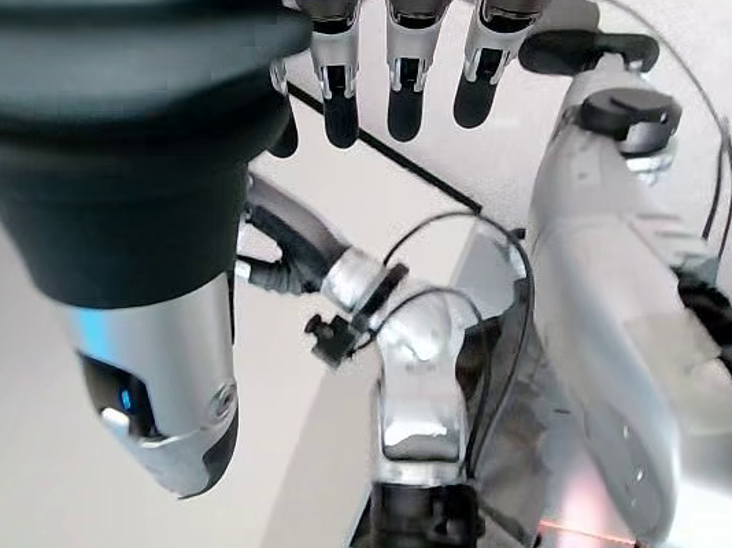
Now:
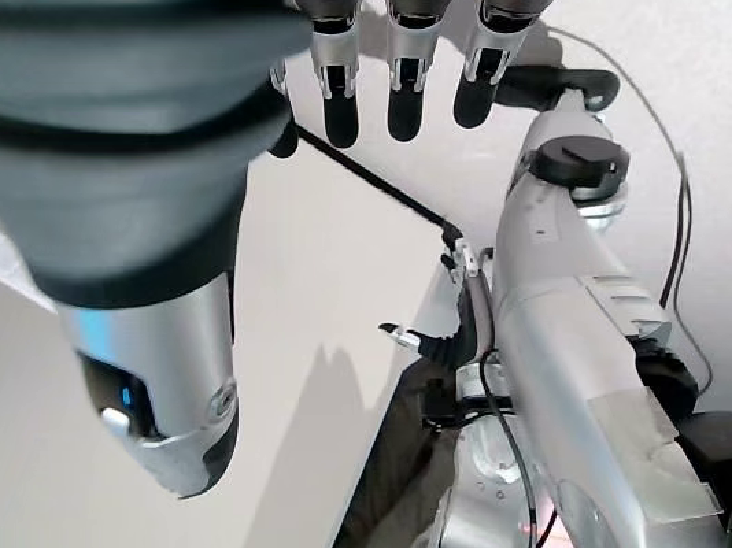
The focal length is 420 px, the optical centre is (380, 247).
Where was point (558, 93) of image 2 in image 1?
[596, 57]
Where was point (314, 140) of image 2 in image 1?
hidden
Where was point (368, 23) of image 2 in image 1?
out of view
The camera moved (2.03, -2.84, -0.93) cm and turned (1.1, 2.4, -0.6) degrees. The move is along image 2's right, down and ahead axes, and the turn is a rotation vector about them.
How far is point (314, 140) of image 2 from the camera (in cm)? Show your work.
In image 1: hidden, so can't triangulate
Depth ≈ 101.7 cm
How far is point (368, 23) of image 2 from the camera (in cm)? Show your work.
In image 1: out of view, so can't triangulate
Depth ≈ 79.9 cm
